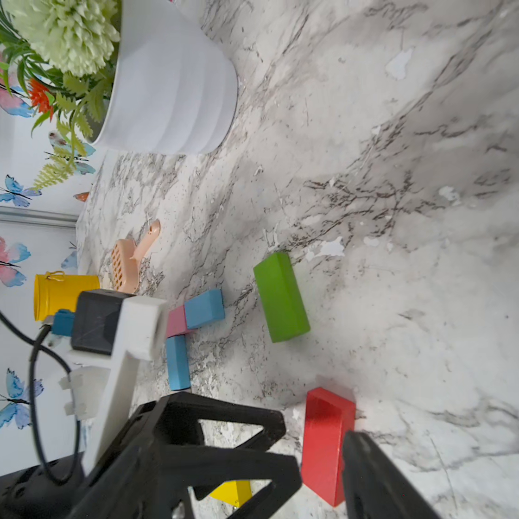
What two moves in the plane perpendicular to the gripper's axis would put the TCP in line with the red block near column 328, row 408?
0.054 m to the right; 0.070 m down.
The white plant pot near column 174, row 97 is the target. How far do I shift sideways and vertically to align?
0.058 m to the left; 0.096 m up.
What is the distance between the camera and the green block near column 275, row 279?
0.238 m.
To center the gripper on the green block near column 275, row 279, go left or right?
Right.
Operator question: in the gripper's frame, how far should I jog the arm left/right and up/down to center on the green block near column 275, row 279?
0.024 m to the right; 0.020 m down.
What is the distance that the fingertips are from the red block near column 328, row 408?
0.119 m.
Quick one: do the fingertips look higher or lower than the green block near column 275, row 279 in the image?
Lower.
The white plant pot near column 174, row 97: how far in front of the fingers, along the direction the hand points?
0.225 m.
